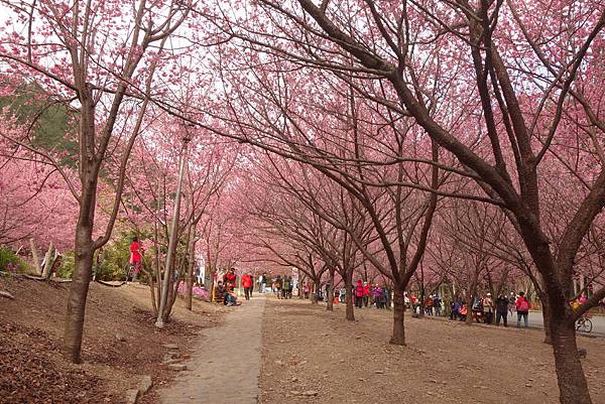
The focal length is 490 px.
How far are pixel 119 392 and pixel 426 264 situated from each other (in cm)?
2663

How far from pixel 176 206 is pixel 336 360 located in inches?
261

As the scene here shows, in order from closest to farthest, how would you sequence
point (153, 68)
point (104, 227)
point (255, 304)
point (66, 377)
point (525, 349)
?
point (66, 377) → point (153, 68) → point (525, 349) → point (255, 304) → point (104, 227)

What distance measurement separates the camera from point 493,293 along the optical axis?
23281 mm

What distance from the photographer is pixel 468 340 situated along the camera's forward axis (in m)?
12.7

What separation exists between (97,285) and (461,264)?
718 inches

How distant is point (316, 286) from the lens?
24.0m

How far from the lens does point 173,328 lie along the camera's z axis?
12.3 m

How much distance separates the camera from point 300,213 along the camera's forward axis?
53.8 ft

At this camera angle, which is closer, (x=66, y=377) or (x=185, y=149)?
(x=66, y=377)

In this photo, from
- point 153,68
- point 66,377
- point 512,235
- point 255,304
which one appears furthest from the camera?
point 255,304

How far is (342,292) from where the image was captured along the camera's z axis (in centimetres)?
3812

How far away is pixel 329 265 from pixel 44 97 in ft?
36.2

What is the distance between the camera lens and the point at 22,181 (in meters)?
18.2

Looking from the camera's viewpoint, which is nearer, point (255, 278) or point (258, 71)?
point (258, 71)

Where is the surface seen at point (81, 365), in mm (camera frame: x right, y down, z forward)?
(-2951, 2178, 6570)

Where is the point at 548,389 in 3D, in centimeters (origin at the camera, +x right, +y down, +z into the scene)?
(389, 297, 781)

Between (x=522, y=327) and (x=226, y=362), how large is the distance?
1637cm

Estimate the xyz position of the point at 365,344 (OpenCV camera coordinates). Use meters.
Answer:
(1.21, 2.73, 9.48)

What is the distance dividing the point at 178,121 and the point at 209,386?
7102 millimetres

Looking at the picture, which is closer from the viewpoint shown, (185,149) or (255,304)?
(185,149)

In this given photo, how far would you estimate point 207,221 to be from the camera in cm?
2439

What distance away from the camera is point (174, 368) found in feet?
25.3
